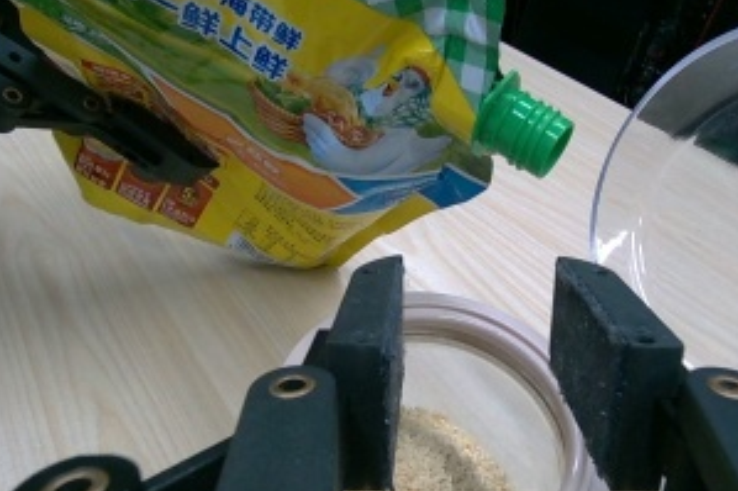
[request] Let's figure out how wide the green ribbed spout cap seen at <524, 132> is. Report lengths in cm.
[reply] 1.5 cm.
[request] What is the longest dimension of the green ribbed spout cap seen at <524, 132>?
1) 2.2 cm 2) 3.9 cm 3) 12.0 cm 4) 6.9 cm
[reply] 1
